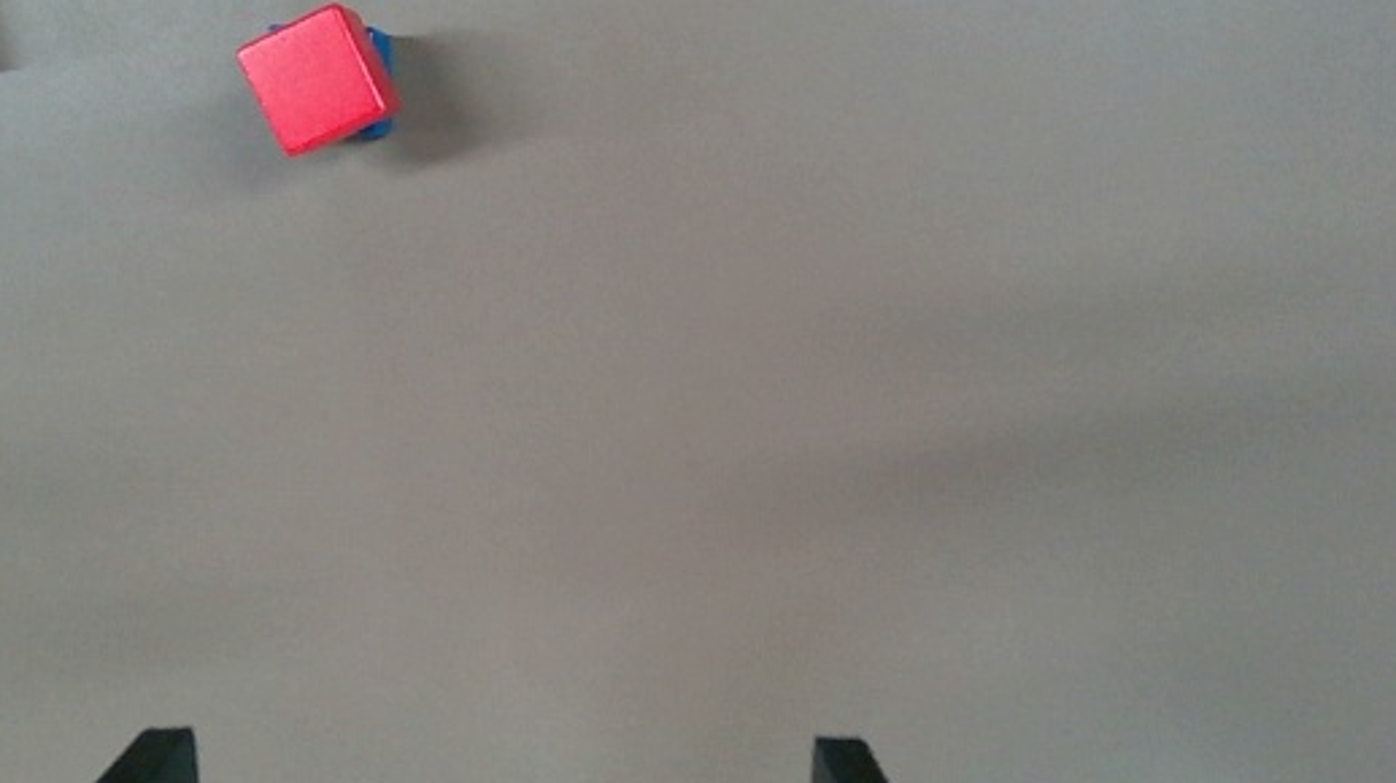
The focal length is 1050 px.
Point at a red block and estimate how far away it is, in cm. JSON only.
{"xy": [317, 82], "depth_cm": 43.9}
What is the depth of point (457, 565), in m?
0.607
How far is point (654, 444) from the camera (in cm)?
58.8
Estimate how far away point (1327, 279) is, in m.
0.565
